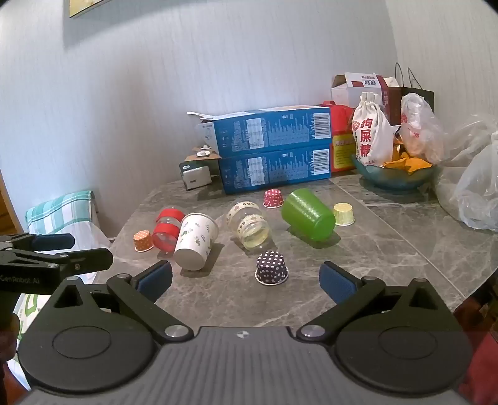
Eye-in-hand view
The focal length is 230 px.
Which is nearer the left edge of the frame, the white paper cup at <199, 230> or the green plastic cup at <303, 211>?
The white paper cup.
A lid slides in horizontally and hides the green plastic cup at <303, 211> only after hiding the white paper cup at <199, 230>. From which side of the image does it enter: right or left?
Left.
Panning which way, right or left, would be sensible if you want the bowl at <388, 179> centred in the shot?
Right.
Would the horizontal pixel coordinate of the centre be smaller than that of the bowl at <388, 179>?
Yes.
